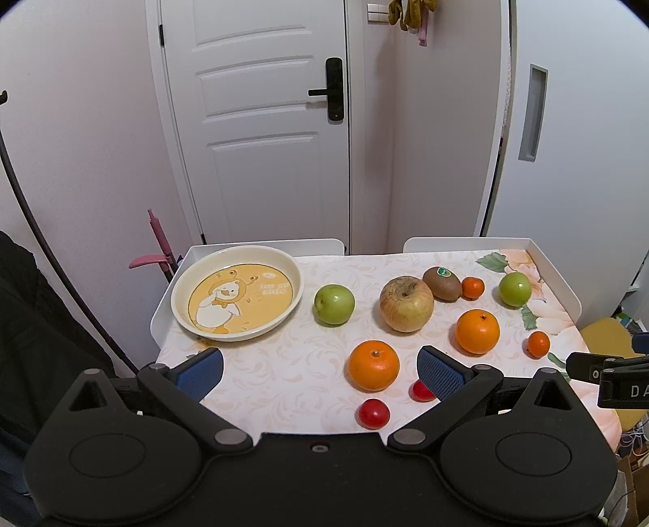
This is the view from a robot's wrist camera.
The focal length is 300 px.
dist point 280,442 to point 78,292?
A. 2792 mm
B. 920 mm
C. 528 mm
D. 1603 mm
B
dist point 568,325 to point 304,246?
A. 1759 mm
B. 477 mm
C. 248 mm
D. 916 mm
B
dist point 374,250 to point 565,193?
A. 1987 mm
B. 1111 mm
B
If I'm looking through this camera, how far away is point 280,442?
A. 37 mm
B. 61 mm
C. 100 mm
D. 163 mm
B
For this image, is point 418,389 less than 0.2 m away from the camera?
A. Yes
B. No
B
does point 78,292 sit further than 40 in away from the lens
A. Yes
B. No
B
